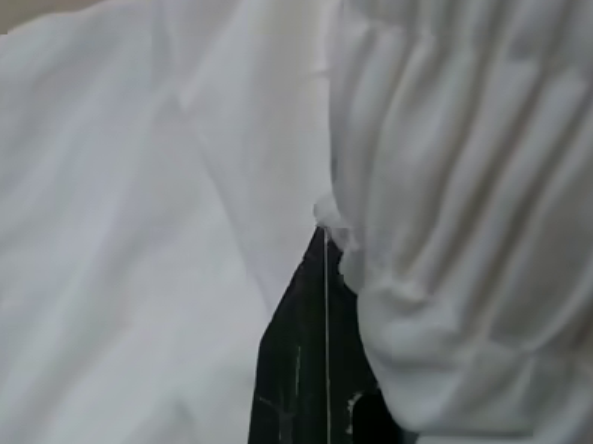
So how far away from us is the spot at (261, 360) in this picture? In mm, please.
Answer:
69 mm
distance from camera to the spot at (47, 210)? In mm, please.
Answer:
225 mm
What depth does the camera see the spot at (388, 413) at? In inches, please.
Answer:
2.7 in
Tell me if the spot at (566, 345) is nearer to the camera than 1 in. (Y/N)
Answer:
N
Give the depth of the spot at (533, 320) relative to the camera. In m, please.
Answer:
0.073 m
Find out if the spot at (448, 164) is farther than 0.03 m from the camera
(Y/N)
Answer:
Y
